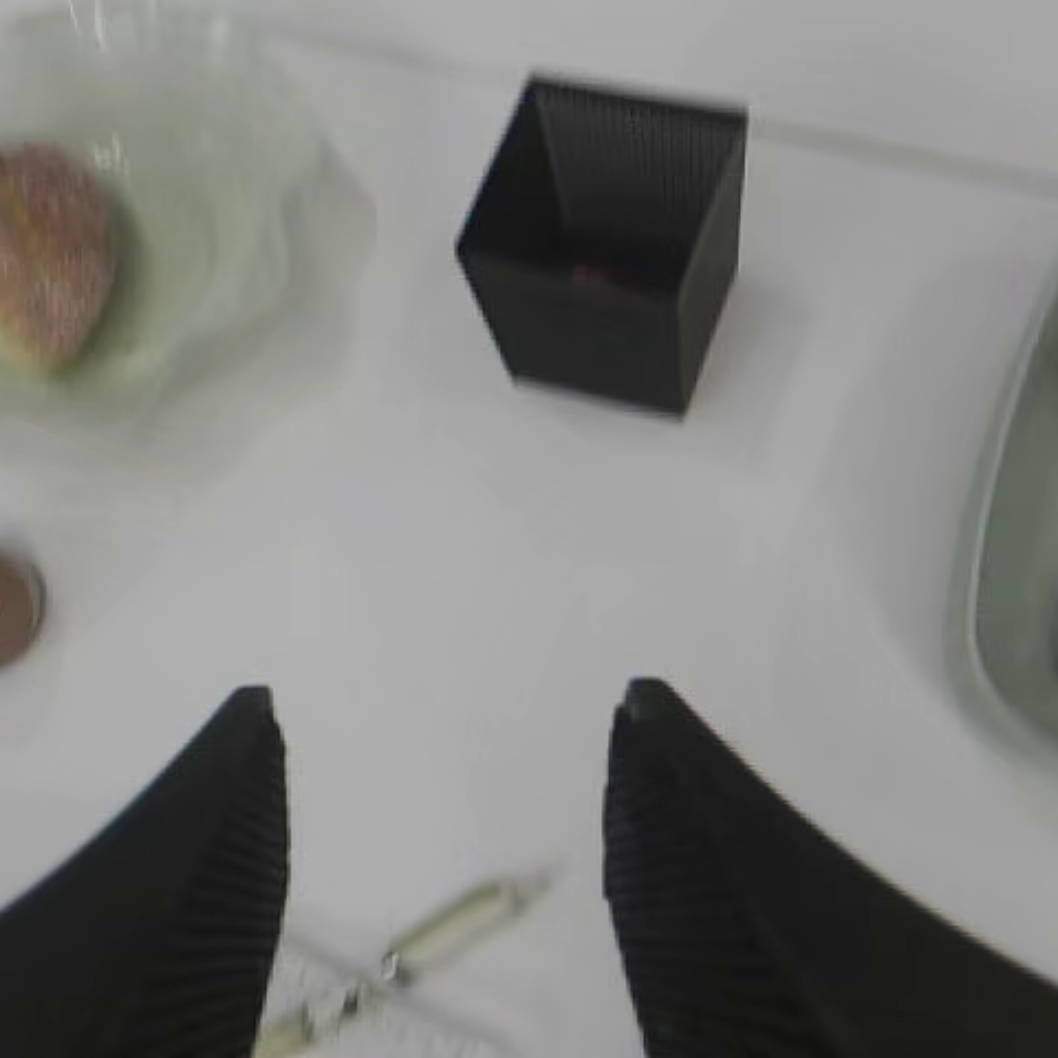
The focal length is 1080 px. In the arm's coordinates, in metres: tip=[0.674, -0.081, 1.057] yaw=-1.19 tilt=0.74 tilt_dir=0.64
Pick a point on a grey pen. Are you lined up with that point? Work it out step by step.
Grey pen: at (499, 902)
Going straight down, the gripper lands at: (605, 768)
Offset right in the picture ≈ -0.038 m
Offset up in the picture ≈ -0.044 m
Picture right, in the arm's axes = (cos(yaw), sin(yaw)) = (cos(-1.19), sin(-1.19)) = (0.372, -0.928)
Picture up, in the arm's axes = (-sin(yaw), cos(yaw)) = (0.928, 0.372)
Move = offset right × picture right + offset up × picture up = -0.038 × (0.372, -0.928) + (-0.044) × (0.928, 0.372) = (-0.055, 0.019) m
Target = tip + move = (0.674, -0.081) + (-0.055, 0.019) = (0.619, -0.062) m
Distance to move = √((-0.055)² + 0.019²) = 0.058 m
Lined up (within 0.02 m)? 0.058 ≥ 0.02, so no
